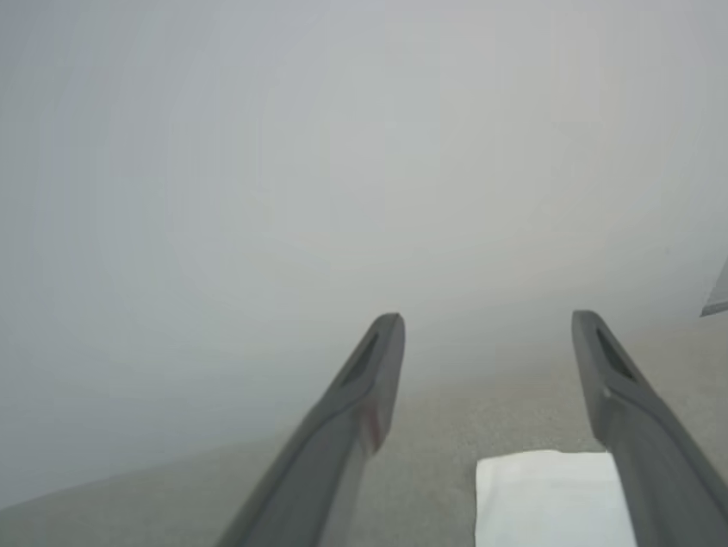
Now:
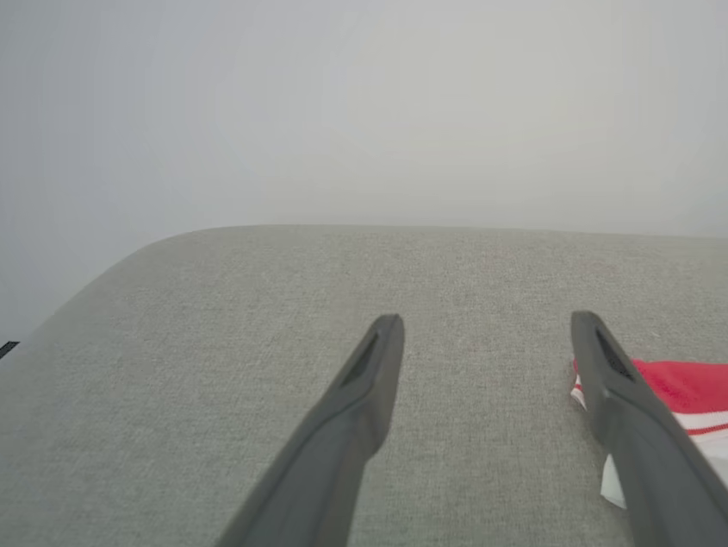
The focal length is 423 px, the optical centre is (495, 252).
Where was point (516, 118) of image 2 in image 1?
[412, 233]
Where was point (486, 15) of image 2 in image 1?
[346, 112]
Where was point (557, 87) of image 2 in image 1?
[463, 190]
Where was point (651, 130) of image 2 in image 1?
[586, 222]
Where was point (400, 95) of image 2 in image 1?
[234, 228]
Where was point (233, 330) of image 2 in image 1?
out of view
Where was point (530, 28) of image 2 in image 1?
[414, 122]
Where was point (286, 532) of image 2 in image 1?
on the gripper
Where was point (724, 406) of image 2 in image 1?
out of view
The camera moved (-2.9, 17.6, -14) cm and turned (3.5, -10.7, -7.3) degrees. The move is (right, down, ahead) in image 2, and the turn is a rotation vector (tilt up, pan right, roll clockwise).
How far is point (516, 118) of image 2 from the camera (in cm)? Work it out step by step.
Same point in image 1: (412, 233)
Lens distortion: small
Without the rotation = (412, 233) rotated by (-3.5, 10.7, 7.3) degrees = (493, 254)
Parallax in y = 254 − 118 = 136 px
Pixels from centre = 254 − 252 = 2 px
Depth = (focal length × move down − pixels from centre × move ahead) ÷ parallax = (423 × 17.6 − 2 × (-14)) ÷ 136 = (7444.8 − (-28)) ÷ 136 = 7472.8 ÷ 136 = 54.9 cm
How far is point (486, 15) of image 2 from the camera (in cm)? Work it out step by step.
Same point in image 1: (346, 112)
Lens distortion: small
Without the rotation = (346, 112) rotated by (-3.5, 10.7, 7.3) degrees = (448, 134)
Parallax in y = 134 − 15 = 119 px
Pixels from centre = 134 − 252 = -118 px
Depth = (focal length × move down − pixels from centre × move ahead) ÷ parallax = (423 × 17.6 − (-118) × (-14)) ÷ 119 = (7444.8 − 1652) ÷ 119 = 5792.8 ÷ 119 = 48.7 cm
